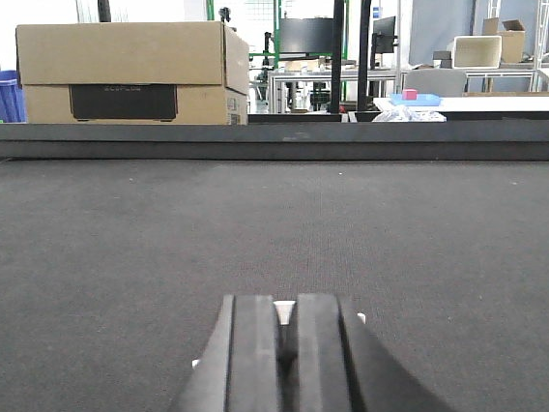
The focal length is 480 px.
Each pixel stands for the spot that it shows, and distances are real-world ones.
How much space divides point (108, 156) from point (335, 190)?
54.5 centimetres

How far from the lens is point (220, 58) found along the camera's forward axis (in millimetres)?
997

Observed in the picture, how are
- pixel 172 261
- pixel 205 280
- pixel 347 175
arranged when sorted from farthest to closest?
1. pixel 347 175
2. pixel 172 261
3. pixel 205 280

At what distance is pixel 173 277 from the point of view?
52.3 cm

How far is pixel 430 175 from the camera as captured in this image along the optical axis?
86.6 cm

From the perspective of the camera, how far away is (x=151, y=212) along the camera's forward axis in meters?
0.723

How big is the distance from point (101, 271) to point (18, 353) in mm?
148

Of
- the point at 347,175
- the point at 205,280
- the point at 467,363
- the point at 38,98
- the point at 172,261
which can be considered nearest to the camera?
the point at 467,363

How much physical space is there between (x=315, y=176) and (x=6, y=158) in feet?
2.403

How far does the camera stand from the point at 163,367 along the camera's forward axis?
14.84 inches

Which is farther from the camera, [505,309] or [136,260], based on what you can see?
[136,260]

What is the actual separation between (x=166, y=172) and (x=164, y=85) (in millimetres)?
211

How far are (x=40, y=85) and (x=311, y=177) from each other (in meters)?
0.642

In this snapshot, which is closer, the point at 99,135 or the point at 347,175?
the point at 347,175

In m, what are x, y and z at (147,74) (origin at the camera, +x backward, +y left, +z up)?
(-1.022, 0.270, 0.279)

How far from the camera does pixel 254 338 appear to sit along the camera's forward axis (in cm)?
9.6

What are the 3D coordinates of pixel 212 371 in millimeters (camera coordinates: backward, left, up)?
(-88, 11, -30)

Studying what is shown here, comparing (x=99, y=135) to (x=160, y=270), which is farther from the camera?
(x=99, y=135)

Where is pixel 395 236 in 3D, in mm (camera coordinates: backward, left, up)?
(-606, -154, -39)

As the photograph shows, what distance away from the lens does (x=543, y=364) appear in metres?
0.363

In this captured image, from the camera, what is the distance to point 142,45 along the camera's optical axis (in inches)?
39.69

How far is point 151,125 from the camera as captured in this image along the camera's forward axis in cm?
102.2

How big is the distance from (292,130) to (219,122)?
16.2 cm
